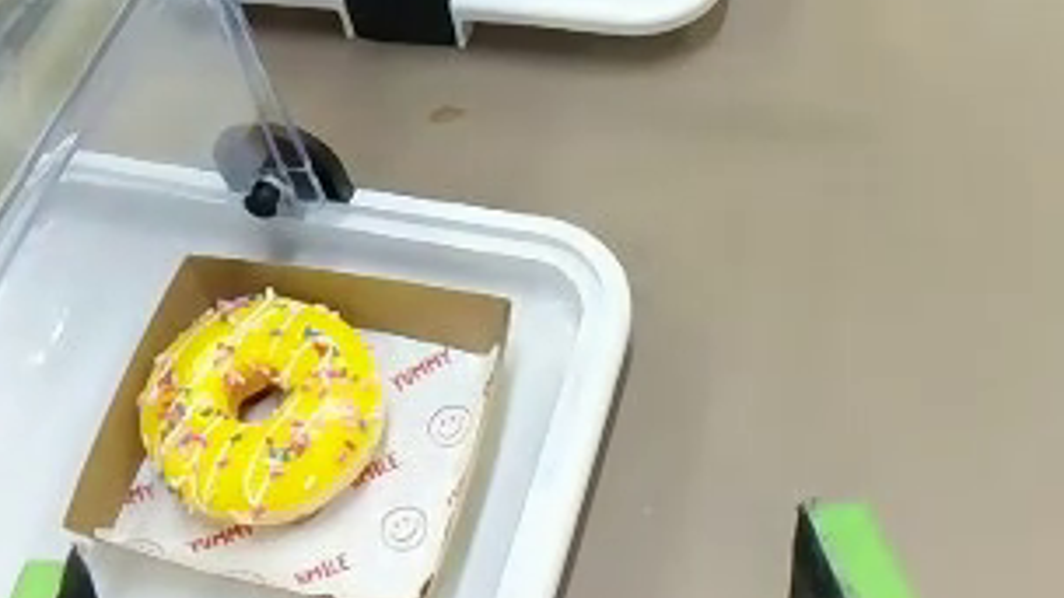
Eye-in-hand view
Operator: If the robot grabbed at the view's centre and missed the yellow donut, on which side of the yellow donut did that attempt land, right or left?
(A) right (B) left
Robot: (A) right
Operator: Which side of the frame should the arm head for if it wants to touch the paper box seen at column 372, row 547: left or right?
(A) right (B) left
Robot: (B) left
